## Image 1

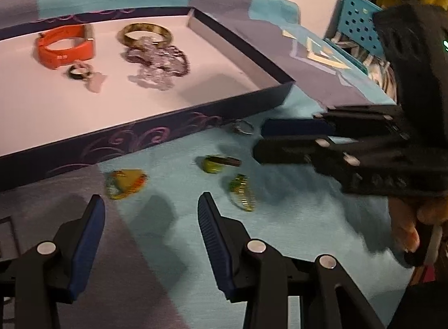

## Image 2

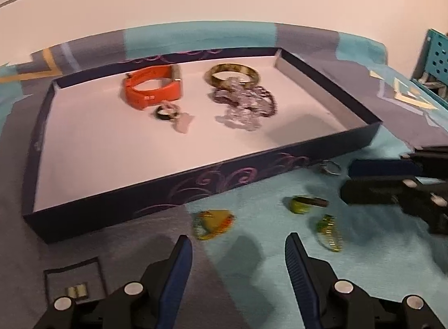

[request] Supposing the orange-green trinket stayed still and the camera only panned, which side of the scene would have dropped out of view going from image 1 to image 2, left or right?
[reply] right
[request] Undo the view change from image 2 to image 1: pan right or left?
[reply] left
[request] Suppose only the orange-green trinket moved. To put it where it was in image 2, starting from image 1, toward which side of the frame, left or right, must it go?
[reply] right
